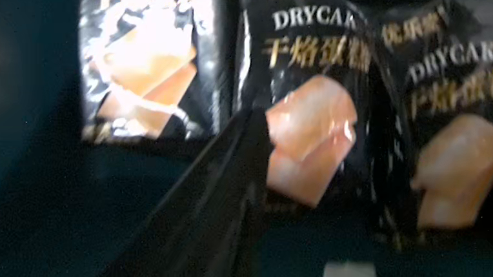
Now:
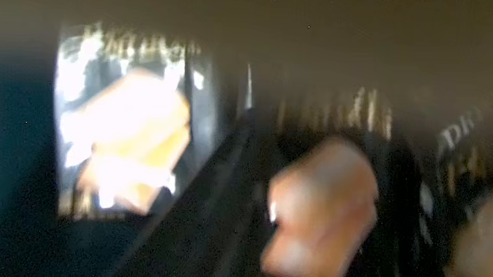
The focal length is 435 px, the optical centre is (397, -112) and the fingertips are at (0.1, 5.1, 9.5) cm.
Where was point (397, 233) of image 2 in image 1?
[373, 151]
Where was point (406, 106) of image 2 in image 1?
[379, 48]
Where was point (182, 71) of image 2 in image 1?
[189, 13]
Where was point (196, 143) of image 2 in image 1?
[201, 77]
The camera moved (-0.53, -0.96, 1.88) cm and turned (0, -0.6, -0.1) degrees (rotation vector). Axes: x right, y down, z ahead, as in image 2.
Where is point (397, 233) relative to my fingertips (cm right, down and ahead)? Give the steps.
Same point in image 1: (373, 151)
Lens distortion: small
Corrected for the turn = (373, 151) rotated by (0, 0.6, 0.1) degrees = (377, 151)
Shift in y = 151 - 233 = -82 px
Pixels from centre = 151 - (-112) = 263 px
Depth = (focal length * move down - pixels from centre * move ahead) / shift = (435 * (-0.96) - 263 * 1.88) / (-82) = (-417.6 - 494.44) / (-82) = -912.04 / (-82) = 11.1 cm
Right of the camera ~ 0.0 cm
Down from the camera ~ 8.2 cm
Offset = (right, down, depth) - fingertips = (0.0, 8.2, 11.1) - (0.1, 5.1, 9.5) = (-0.1, 3.1, 1.6) cm
If I closed now, would that point be between the fingertips? no
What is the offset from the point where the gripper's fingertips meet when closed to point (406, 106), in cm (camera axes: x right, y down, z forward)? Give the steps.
Same point in image 1: (379, 48)
Lens distortion: small
Corrected for the turn = (379, 48) rotated by (0, 0.6, 0.1) degrees = (383, 48)
Shift in y = 48 - 106 = -58 px
Pixels from centre = 48 - (-112) = 160 px
Depth = (focal length * move down - pixels from centre * move ahead) / shift = (435 * (-0.96) - 160 * 1.88) / (-58) = (-417.6 - 300.8) / (-58) = -718.4 / (-58) = 12.4 cm
Right of the camera ~ 0.3 cm
Down from the camera ~ 5.8 cm
Offset = (right, down, depth) - fingertips = (0.3, 5.8, 12.4) - (0.1, 5.1, 9.5) = (0.2, 0.7, 2.9) cm
If I closed now, would that point be between the fingertips? no
